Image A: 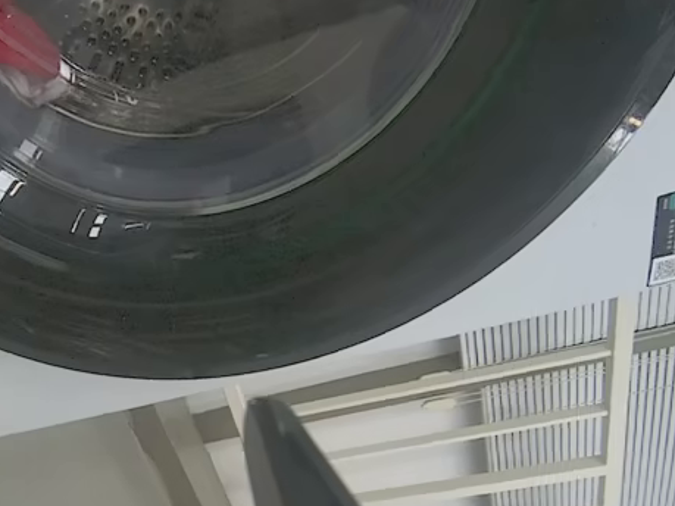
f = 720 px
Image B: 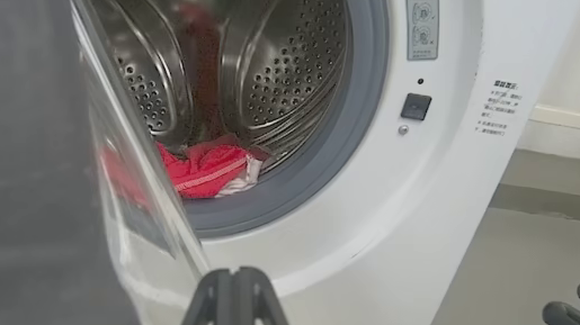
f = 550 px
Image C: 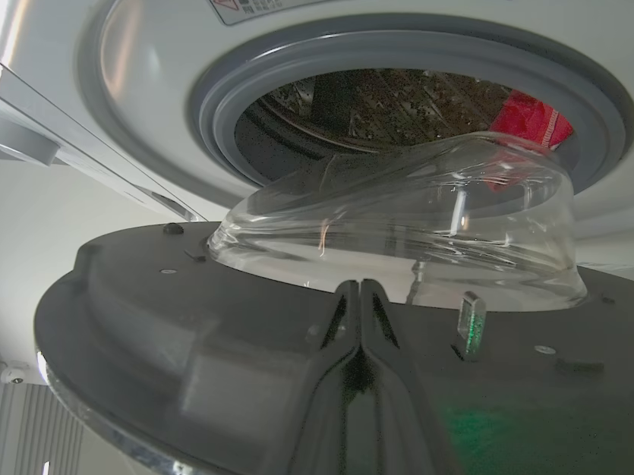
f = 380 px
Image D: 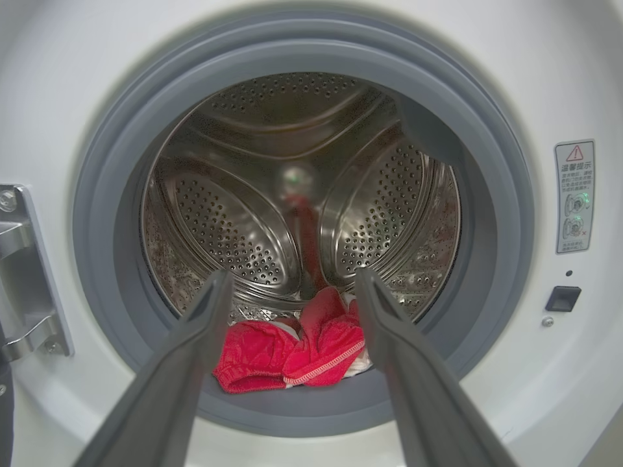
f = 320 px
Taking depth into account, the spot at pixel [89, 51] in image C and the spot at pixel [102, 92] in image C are 5 centimeters apart.
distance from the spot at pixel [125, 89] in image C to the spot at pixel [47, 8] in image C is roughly 8 centimeters
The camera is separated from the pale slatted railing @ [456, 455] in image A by 183 centimeters.
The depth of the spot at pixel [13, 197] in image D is 18 centimeters.
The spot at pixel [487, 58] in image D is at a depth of 18 centimeters.
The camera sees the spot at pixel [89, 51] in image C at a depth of 19 centimeters.
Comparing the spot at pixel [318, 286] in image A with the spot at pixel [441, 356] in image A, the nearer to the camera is the spot at pixel [318, 286] in image A.
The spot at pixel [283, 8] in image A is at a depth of 42 centimeters.
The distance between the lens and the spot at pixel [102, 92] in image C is 24 centimeters.
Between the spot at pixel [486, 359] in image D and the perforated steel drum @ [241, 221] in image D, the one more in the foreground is the spot at pixel [486, 359] in image D.
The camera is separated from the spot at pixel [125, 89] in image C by 24 centimeters.
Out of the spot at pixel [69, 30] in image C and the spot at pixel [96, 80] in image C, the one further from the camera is the spot at pixel [96, 80] in image C.
